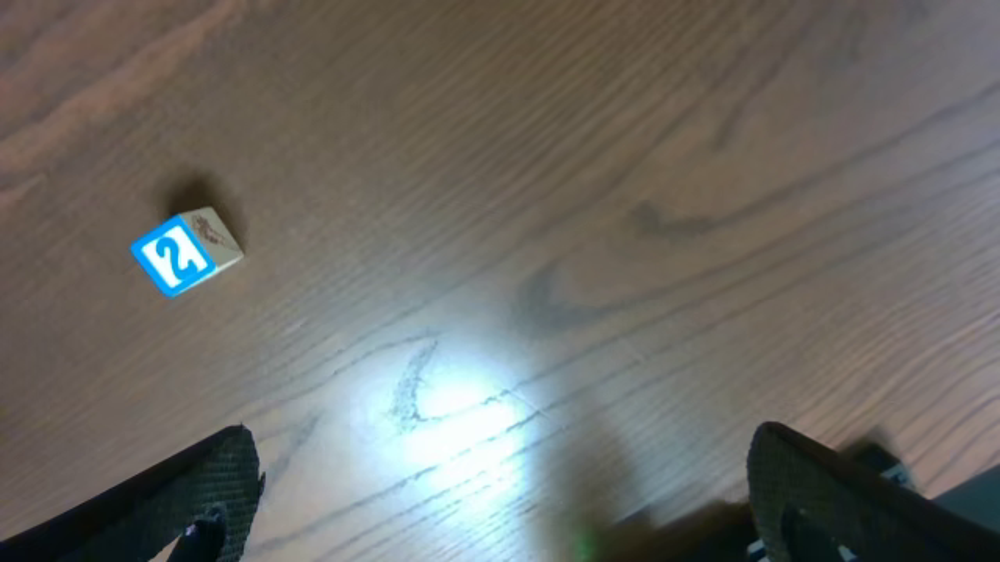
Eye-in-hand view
1. Let me know whether the block exceeds 0.72 inches in width.
yes
2. What's the distance to the block from the camera position? I need it in inches. A rough figure will do.
9 inches
